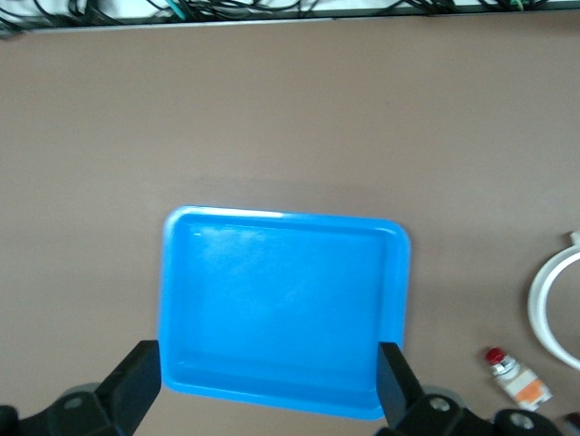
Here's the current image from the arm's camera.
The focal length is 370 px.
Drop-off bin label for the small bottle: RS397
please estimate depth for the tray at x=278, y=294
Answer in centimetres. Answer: 52.3cm
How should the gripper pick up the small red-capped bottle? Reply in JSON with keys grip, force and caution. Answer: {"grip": "close the fingers across the sides of the body", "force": "gentle", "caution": "don't squeeze or twist the cap"}
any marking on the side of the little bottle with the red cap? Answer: Orange patch on white
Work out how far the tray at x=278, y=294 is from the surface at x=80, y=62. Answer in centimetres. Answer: 46.4cm
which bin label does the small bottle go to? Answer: The small bottle goes to the bin labelled RS397.
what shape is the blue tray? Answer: Rectangle with rounded corners
